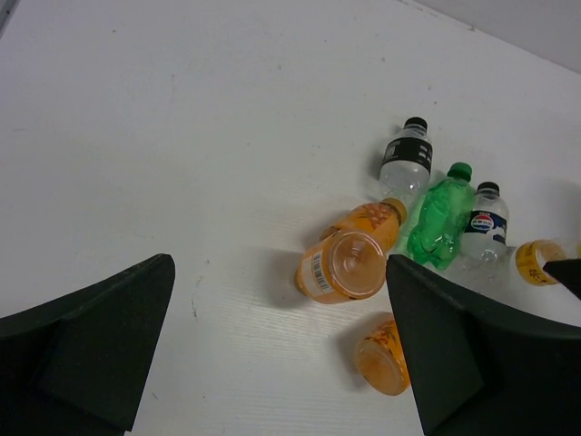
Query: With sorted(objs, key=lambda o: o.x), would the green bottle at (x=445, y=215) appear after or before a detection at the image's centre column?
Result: after
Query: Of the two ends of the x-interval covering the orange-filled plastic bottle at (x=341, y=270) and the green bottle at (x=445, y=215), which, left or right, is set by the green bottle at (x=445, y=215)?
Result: right
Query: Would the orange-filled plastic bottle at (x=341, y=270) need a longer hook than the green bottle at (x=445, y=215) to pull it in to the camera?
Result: no
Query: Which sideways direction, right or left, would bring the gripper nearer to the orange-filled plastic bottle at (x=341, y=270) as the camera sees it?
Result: right
